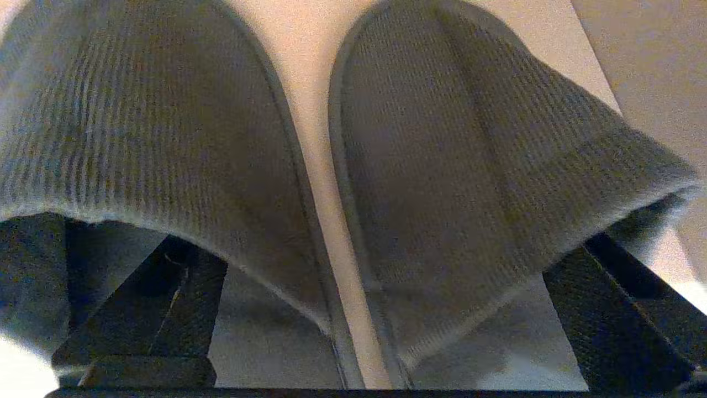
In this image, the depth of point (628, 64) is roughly 0.244 meters.
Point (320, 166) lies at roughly 0.161 meters from the camera.
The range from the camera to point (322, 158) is 0.162 meters.
